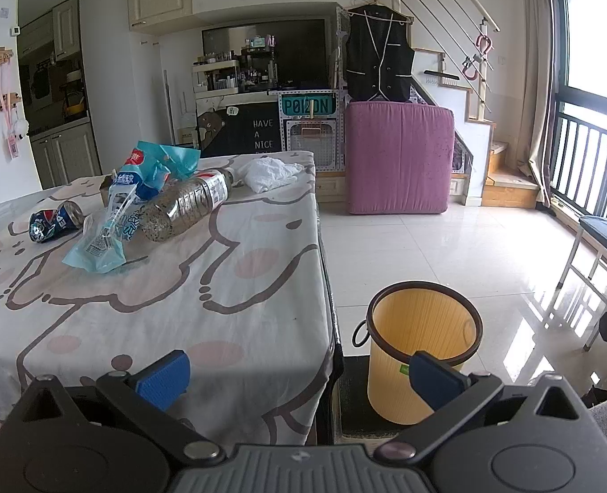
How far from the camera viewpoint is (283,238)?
42.3 centimetres

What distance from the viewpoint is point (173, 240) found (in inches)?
17.65

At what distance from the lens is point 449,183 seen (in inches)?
85.03

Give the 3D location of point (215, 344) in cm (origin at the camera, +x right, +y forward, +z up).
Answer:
(-7.7, 27.6, -8.5)

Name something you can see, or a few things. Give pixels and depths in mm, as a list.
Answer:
- bottle [186, 209]: 457 mm

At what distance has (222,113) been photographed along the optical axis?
223.5cm

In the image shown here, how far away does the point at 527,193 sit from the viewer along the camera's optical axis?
235.7 centimetres

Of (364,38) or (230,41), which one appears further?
(230,41)

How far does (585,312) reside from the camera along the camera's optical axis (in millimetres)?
1290

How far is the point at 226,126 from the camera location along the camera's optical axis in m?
2.281

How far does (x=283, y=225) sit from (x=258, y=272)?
4.33 inches

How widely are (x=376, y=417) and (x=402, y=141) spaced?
1777 mm

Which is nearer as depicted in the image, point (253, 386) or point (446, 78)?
point (253, 386)

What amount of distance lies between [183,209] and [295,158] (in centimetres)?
40.3

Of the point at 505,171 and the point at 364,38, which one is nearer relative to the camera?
the point at 364,38

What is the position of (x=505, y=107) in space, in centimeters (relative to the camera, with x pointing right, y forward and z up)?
(181.8, 243.4, 130.8)

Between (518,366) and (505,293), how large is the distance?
50.7 centimetres

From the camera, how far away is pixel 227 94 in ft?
7.122
